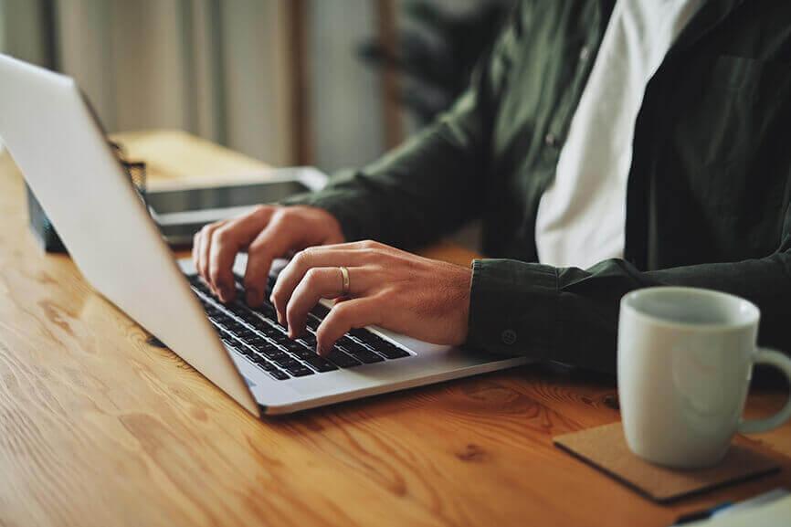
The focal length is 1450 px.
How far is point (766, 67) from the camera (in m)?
1.24
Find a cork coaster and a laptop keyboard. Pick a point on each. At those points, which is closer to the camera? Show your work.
Cork coaster: at (657, 476), depth ≈ 88.4 cm
Laptop keyboard: at (277, 341), depth ≈ 108.2 cm
Comparison: 88.4 < 108.2
Closer to the camera: cork coaster
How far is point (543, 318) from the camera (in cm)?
105.0
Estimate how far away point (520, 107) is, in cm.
161.9
